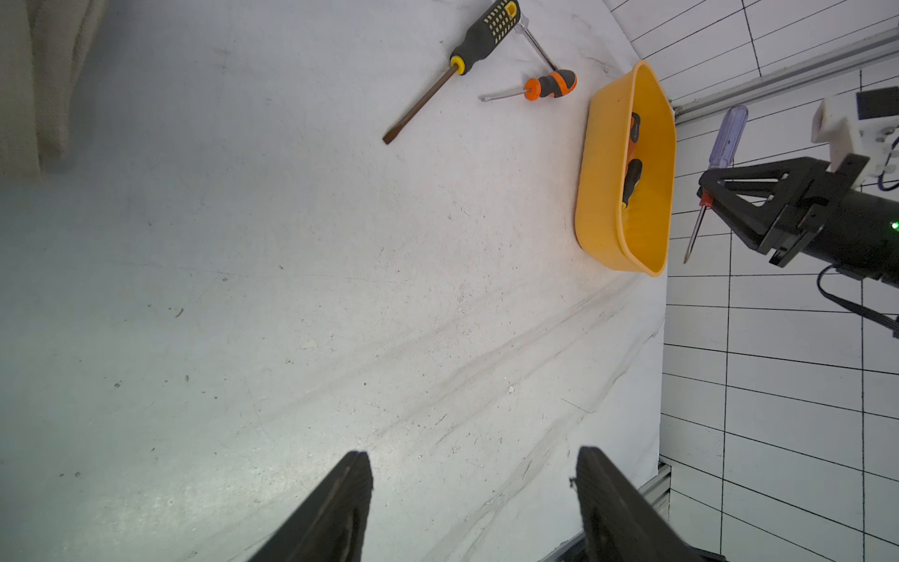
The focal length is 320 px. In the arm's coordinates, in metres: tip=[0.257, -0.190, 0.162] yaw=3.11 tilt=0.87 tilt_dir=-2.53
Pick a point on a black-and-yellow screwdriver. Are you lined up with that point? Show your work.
Black-and-yellow screwdriver: pixel (497, 22)
Where the gripper would land if lowered straight down: (306, 369)
Offset right in the picture: about 0.147 m
Offset up in the picture: about 0.266 m
Picture right, in the arm's axes = (cos(yaw), sin(yaw)) = (cos(3.11), sin(3.11)) = (-1.000, 0.032)
Picture up, in the arm's axes = (-sin(yaw), cos(yaw)) = (-0.032, -1.000)
Move = offset right * picture right + offset up * picture up = 0.147 * (-1.000, 0.032) + 0.266 * (-0.032, -1.000) = (-0.156, -0.261) m
New position = tip + move = (0.257, -0.190) + (-0.156, -0.261) = (0.101, -0.451) m
Distance to move = sqrt((-0.156)^2 + (-0.261)^2) = 0.304 m
Lined up (within 0.02 m)? 0.304 >= 0.02, so no
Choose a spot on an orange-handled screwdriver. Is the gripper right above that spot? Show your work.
Orange-handled screwdriver: pixel (554, 85)
Where the gripper would land if lowered straight down: (306, 369)
Offset right in the picture: about 0.242 m
Offset up in the picture: about 0.253 m
Picture right, in the arm's axes = (cos(yaw), sin(yaw)) = (cos(3.11), sin(3.11)) = (-1.000, 0.032)
Picture up, in the arm's axes = (-sin(yaw), cos(yaw)) = (-0.032, -1.000)
Move = offset right * picture right + offset up * picture up = 0.242 * (-1.000, 0.032) + 0.253 * (-0.032, -1.000) = (-0.250, -0.245) m
New position = tip + move = (0.257, -0.190) + (-0.250, -0.245) = (0.007, -0.435) m
Distance to move = sqrt((-0.250)^2 + (-0.245)^2) = 0.350 m
Lined up (within 0.02 m)? 0.350 >= 0.02, so no
